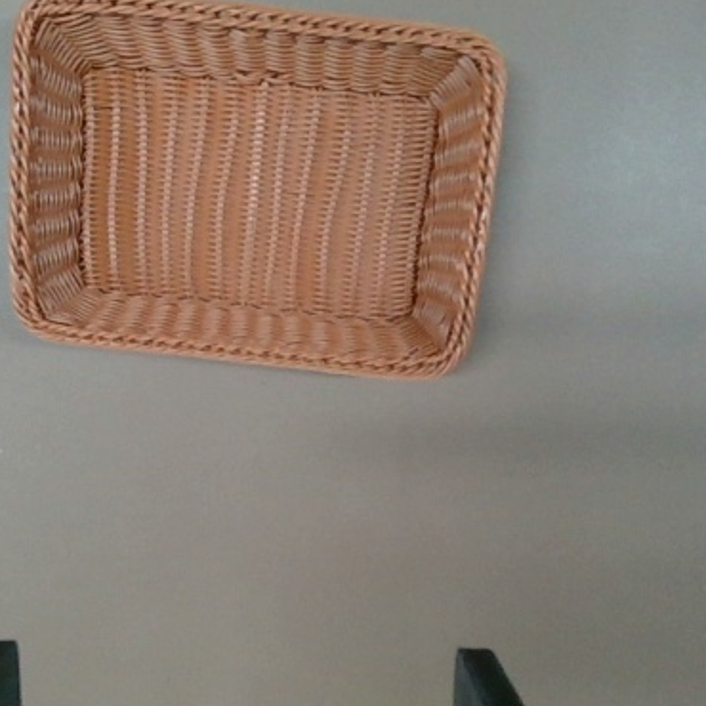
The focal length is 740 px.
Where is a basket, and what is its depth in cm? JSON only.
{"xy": [250, 182], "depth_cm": 58.3}
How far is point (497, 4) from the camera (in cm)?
55.3
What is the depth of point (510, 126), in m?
0.571
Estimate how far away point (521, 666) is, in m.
0.674
